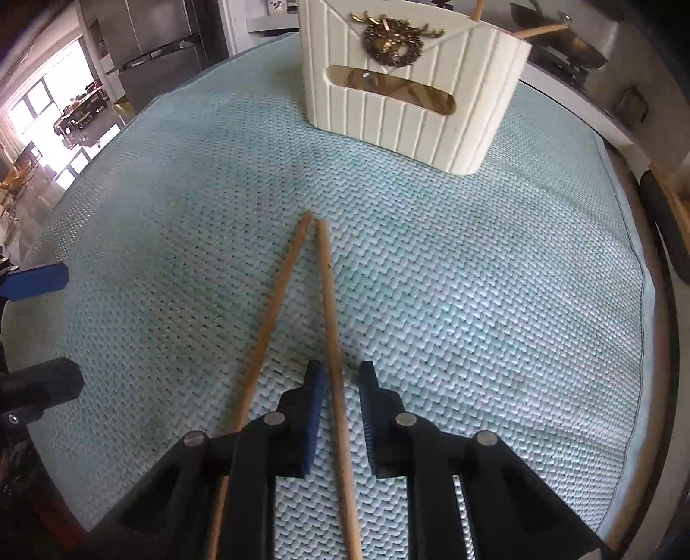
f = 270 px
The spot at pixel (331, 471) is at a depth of 0.106 m.
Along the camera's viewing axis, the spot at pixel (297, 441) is 0.069 m out.
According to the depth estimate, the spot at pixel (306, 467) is 0.064 m from the camera.
